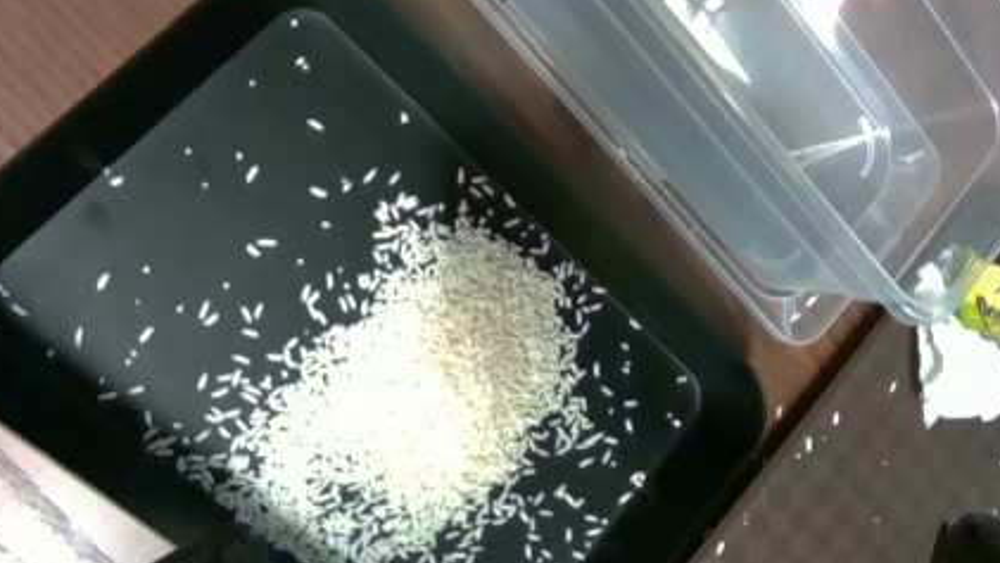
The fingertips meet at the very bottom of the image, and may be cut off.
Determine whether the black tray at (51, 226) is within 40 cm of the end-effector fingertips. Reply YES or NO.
YES
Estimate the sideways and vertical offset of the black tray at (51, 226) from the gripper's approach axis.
left 19.3 cm, down 2.8 cm
